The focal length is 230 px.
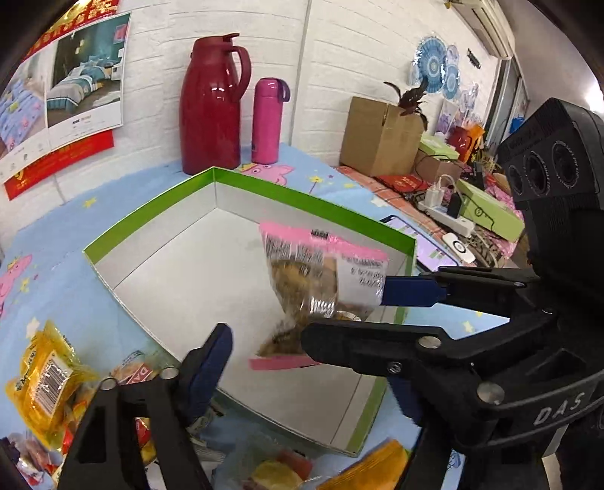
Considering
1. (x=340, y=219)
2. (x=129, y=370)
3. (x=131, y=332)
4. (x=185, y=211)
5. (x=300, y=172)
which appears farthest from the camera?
(x=300, y=172)

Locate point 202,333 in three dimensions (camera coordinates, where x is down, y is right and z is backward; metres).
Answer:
(0.062, -0.092, -0.193)

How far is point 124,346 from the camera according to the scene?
166 millimetres

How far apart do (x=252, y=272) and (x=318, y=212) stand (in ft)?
0.329

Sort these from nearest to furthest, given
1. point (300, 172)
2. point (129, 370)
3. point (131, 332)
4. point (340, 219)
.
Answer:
point (129, 370) < point (131, 332) < point (340, 219) < point (300, 172)

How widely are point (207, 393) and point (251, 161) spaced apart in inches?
20.04

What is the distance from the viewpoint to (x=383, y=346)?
0.068m

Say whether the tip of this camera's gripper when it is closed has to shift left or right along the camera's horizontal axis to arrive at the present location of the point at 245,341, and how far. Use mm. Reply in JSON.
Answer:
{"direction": "left", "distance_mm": 50}

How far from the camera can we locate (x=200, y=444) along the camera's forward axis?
114mm

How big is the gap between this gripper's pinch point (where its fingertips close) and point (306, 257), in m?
0.047

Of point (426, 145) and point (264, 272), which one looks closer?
point (264, 272)

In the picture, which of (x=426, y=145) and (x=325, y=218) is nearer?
(x=325, y=218)

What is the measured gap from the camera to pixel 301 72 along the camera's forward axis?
0.463m

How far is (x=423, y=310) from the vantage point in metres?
0.245

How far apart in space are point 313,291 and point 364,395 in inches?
5.29

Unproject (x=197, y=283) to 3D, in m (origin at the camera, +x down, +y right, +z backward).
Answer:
(0.019, -0.113, -0.232)

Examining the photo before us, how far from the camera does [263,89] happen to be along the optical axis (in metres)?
0.360

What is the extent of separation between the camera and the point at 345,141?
70.3 cm

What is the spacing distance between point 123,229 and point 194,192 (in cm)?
11.3

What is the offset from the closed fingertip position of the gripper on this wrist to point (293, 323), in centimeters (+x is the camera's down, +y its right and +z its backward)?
(-1.0, -0.4, 3.3)

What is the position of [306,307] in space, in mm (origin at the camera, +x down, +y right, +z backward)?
(18, 1, -96)

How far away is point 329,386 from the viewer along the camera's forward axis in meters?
0.176

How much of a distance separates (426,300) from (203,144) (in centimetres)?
45.4

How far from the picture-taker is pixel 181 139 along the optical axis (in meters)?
0.380

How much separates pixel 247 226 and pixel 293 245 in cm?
21.9

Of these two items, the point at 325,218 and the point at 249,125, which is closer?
the point at 325,218

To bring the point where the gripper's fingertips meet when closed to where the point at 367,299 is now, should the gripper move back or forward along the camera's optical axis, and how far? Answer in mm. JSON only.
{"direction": "back", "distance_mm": 24}
